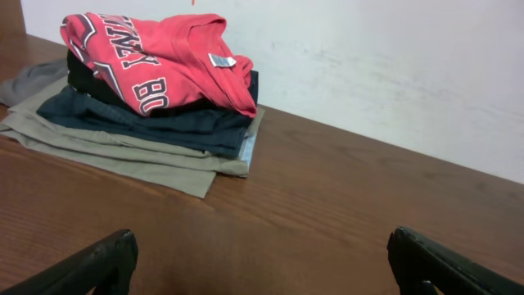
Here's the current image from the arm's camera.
Own-frame vertical fingertip shift toward the white tag @ column 221, row 61: up
depth at the cloth @ column 148, row 56 (centimeters): 35
the cloth @ column 148, row 56 offset above or below gripper aim (wrist camera) (centimeters; use signs: + is up): 3
